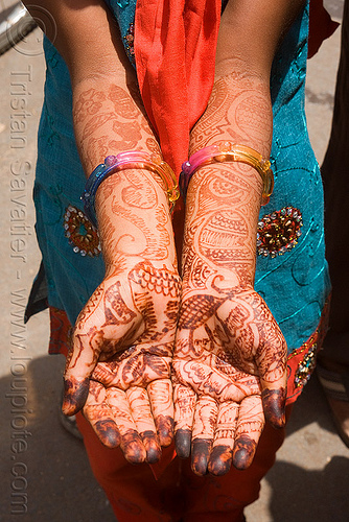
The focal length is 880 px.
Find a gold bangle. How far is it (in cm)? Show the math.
Position in the image: (123, 165)
Endpoints: (85, 187), (170, 168)
Span in pixels = √((170 − 85)² + (187 − 168)²) = 87 px
Real span ≈ 6.8 cm
Depth = focal length × real span / span in pixels = 880 × 6.8 / 87 = 68.8 cm
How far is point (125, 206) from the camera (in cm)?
67.5
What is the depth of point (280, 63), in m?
0.733
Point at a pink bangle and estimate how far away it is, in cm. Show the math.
Position in the image: (229, 157)
Endpoints: (184, 162), (271, 169)
Span in pixels = √((271 − 184)² + (169 − 162)²) = 87 px
Real span ≈ 6.8 cm
Depth = focal length × real span / span in pixels = 880 × 6.8 / 87 = 68.8 cm
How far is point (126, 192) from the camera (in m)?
0.677
